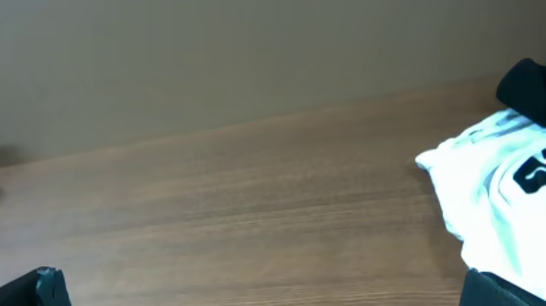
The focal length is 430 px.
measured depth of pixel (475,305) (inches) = 3.7
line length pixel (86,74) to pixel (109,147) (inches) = 5.0
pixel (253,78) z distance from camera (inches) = 23.9
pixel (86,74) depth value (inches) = 24.7
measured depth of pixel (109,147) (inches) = 27.3
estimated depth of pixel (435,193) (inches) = 15.7
